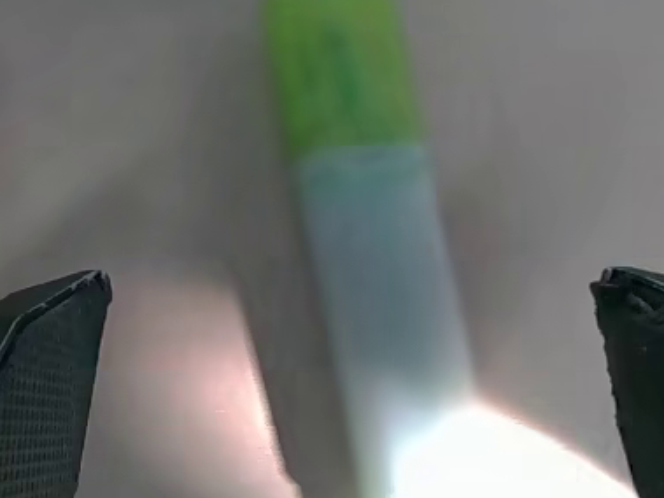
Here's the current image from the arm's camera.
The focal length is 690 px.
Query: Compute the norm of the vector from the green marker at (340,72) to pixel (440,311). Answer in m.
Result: 0.045 m.
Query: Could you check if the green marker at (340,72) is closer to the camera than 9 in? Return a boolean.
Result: True
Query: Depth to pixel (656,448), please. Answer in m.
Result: 0.086 m.
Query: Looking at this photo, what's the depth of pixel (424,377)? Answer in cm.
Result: 11.6 cm.
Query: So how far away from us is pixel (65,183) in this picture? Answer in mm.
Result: 116 mm.
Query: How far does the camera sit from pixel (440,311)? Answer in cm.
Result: 12.0 cm.
